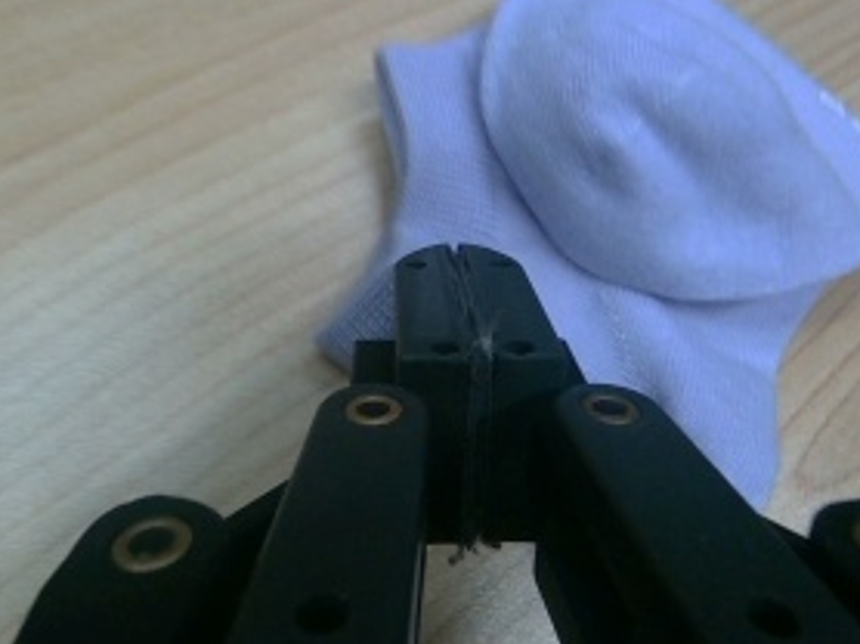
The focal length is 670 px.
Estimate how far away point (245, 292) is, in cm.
11.5
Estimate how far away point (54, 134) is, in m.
0.123
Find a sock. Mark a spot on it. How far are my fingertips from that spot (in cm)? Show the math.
Where the fingertips would meet: at (447, 326), depth ~ 11.4 cm
Sock: at (589, 159), depth ~ 10.5 cm
Forward = object depth - fingertip depth = 10.5 - 11.4 = -0.9 cm
Right of the fingertips ~ 2.1 cm
Down from the fingertips ~ -2.7 cm
Total distance = sqrt(forward**2 + right**2 + down**2) = sqrt((-0.9)**2 + 2.1**2 + (-2.7)**2) = 3.5 cm
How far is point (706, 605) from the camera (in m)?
0.046
